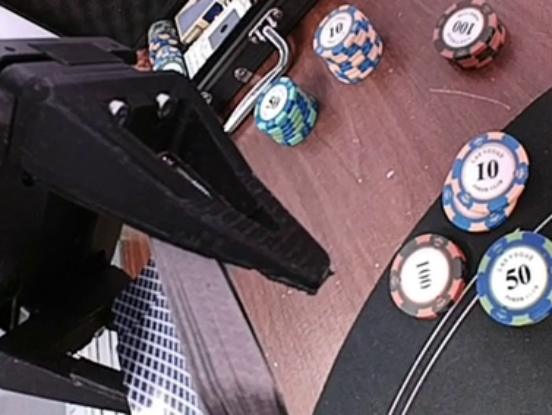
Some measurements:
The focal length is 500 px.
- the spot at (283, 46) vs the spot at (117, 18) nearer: The spot at (283, 46).
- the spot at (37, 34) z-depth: 555 mm.
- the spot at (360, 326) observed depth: 251 mm.
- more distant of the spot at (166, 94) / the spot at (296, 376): The spot at (296, 376).
